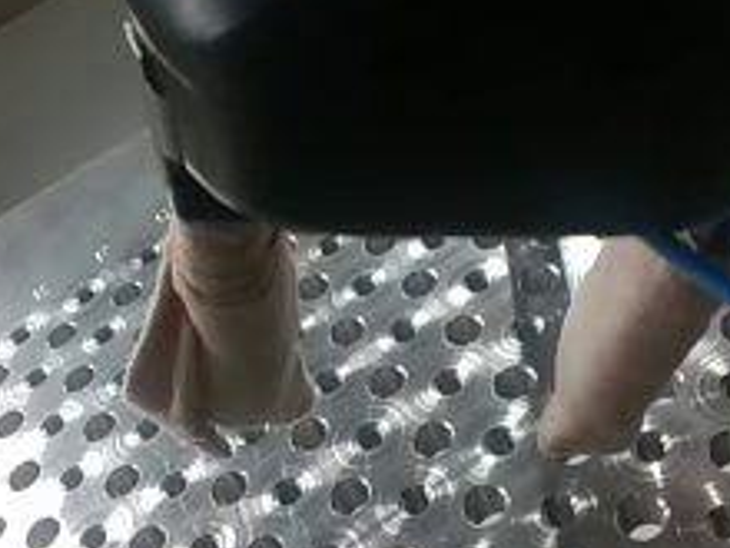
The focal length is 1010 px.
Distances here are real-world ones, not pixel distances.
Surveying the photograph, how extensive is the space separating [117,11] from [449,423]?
6.686ft

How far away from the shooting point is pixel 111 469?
226 mm

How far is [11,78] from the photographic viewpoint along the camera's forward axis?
6.736 ft

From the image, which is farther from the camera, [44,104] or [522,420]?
[44,104]

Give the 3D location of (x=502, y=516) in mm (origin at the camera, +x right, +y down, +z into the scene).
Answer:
(25, 44, 182)

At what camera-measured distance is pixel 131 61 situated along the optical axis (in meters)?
1.901

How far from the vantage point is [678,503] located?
0.171 m

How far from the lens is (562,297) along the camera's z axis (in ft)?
0.700

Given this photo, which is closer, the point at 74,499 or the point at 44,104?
the point at 74,499

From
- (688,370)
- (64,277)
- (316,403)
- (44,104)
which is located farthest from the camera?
(44,104)

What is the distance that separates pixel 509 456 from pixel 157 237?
134mm

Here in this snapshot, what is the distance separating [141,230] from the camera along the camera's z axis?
0.944ft

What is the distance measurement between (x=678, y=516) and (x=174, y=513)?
0.103 meters

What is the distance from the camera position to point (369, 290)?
236mm

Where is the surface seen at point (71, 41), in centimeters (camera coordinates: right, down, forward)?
(-59.0, -46.5, 207.2)

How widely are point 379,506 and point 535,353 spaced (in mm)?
45

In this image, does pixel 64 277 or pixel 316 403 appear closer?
pixel 316 403

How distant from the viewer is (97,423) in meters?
0.238

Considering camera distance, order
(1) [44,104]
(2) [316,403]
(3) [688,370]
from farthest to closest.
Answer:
1. (1) [44,104]
2. (2) [316,403]
3. (3) [688,370]

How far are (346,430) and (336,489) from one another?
0.015m

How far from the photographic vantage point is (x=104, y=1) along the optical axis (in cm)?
214.7

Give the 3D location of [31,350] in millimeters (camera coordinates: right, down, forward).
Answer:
(-88, 20, 267)

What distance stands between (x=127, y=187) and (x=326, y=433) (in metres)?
0.129
